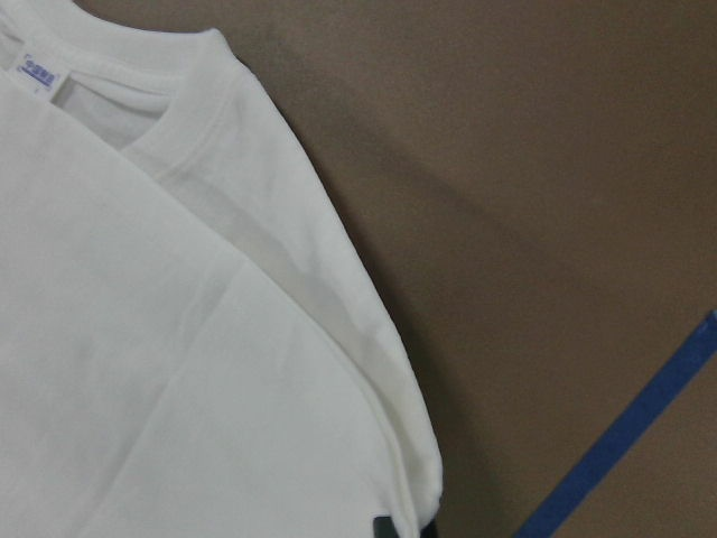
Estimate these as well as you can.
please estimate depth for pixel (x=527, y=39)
Depth: 20.1 cm.
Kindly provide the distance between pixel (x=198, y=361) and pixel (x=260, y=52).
Straight line: 13.7 cm.
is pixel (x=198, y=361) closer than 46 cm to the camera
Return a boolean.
True
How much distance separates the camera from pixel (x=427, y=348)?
Estimated at 21.0 cm.
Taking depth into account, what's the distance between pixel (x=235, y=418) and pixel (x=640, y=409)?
It's about 15.7 cm.
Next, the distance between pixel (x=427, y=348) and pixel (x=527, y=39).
My estimate is 12.7 cm.
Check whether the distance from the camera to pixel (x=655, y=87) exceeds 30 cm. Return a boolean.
False
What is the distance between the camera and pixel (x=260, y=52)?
Depth: 22.7 cm.
